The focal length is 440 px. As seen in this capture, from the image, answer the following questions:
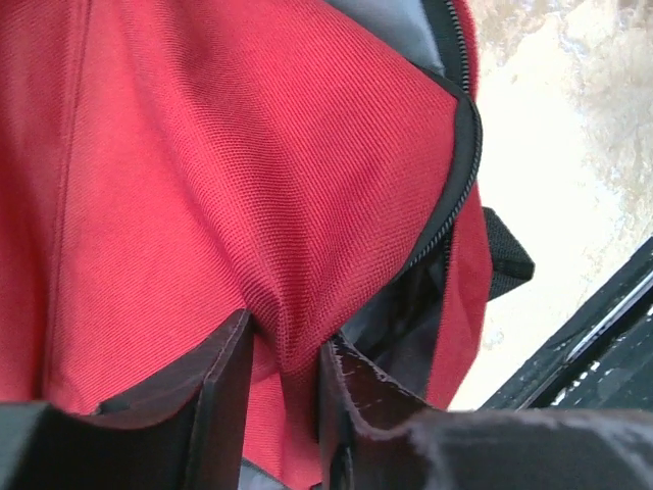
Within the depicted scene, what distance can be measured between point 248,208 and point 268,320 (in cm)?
3.4

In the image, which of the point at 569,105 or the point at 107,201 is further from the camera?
the point at 569,105

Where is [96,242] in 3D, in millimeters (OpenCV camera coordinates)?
(-96, -1, 177)

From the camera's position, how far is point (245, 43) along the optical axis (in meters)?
0.14

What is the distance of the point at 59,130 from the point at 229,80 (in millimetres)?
85

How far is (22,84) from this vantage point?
0.534 feet

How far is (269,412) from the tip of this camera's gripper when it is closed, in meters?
0.03

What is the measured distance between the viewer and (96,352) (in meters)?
0.18

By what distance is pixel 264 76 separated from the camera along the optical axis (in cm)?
13.9

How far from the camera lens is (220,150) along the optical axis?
0.433 feet

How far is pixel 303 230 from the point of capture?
5.11 inches

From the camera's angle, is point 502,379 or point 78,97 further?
point 502,379

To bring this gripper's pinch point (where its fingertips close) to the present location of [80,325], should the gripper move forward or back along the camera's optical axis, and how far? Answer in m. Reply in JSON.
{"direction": "forward", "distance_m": 0.035}

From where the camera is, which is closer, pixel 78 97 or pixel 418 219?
pixel 418 219

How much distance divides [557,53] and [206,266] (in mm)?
191

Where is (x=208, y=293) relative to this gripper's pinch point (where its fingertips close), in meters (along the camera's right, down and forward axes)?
(-0.027, -0.008, 0.004)

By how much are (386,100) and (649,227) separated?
0.603ft

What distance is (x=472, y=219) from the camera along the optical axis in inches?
6.17

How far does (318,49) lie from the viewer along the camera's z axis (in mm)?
134

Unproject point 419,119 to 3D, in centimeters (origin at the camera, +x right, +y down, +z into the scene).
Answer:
(2.6, -3.6, 12.7)

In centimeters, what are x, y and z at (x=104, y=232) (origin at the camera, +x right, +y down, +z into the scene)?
(-9.1, -0.5, 17.5)

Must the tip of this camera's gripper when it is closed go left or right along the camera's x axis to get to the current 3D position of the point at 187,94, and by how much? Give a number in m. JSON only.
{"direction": "left", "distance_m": 0.030}

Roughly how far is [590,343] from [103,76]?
10.71 inches

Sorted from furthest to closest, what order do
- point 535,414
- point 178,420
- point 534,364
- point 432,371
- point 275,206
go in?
point 534,364
point 432,371
point 275,206
point 178,420
point 535,414

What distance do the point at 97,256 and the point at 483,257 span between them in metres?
0.15

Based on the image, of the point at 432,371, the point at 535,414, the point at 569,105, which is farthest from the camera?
the point at 569,105

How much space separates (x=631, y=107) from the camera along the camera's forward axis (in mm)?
218
